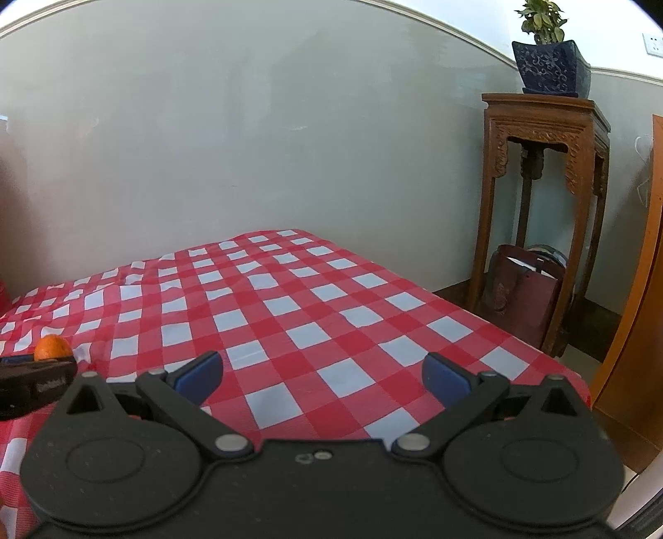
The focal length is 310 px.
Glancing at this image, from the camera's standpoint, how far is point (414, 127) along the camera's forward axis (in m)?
0.653

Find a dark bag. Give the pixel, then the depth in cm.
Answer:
[524,298], 64.7 cm

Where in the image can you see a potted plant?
[547,62]

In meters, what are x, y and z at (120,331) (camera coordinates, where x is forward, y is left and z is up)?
(0.268, 0.210, -0.052)

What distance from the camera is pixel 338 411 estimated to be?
181 millimetres

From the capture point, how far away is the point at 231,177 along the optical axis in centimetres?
51.0

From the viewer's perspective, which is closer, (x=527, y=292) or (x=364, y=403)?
(x=364, y=403)

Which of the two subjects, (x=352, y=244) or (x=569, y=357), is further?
(x=569, y=357)

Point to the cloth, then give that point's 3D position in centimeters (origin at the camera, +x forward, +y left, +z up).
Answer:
[290, 311], at (30.1, 3.3, -2.9)

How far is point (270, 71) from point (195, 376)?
0.560 metres

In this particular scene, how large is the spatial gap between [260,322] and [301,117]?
42.8 cm

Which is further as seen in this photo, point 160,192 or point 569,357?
point 569,357

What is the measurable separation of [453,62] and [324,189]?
1.805ft

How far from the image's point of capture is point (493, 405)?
0.070 metres

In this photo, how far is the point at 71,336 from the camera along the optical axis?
25.4 centimetres

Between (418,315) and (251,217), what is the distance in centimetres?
38.3

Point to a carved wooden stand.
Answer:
(583, 160)

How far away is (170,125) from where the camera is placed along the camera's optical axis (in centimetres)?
42.6

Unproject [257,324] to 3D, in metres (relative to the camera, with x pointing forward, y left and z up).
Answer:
(0.283, 0.061, -0.040)

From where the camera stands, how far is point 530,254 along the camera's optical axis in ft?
2.493

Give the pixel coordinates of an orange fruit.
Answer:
(52,348)

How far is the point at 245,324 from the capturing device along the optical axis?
282mm
